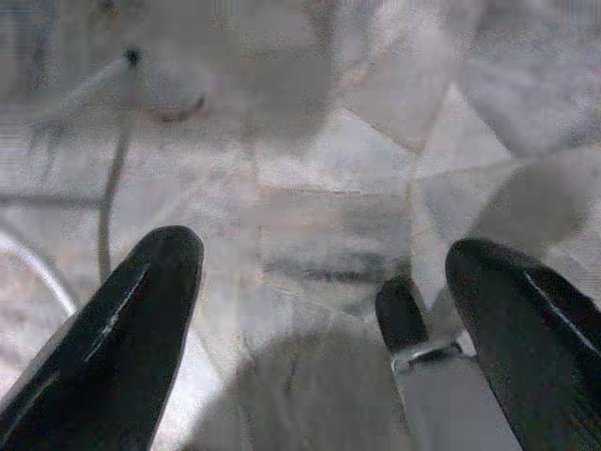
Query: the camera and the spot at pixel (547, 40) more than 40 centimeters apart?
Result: yes
